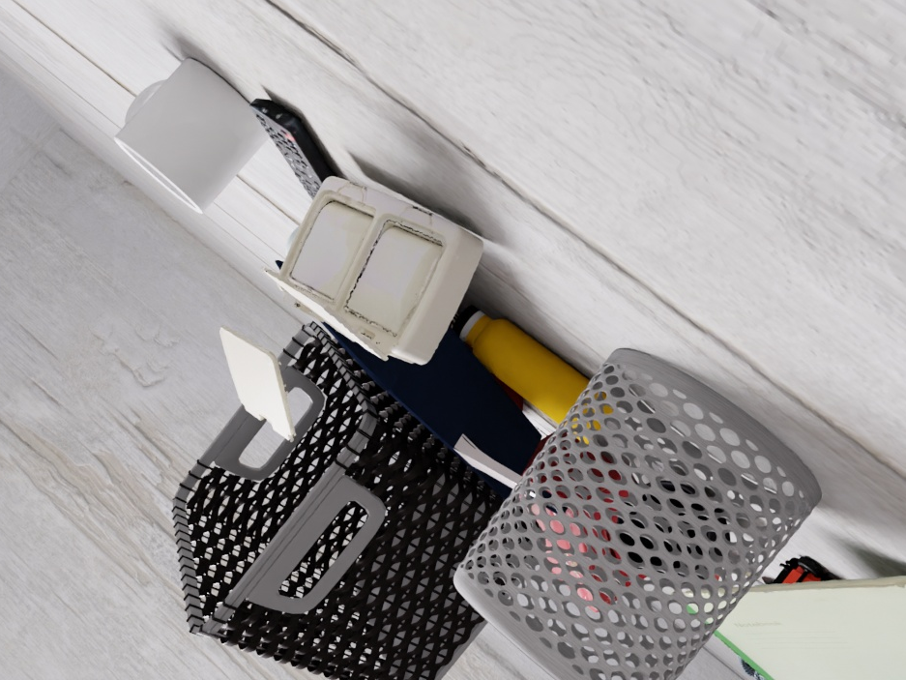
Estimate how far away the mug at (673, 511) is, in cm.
78.5
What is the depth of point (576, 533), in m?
0.911
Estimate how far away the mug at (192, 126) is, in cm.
74.8
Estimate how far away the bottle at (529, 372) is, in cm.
71.7
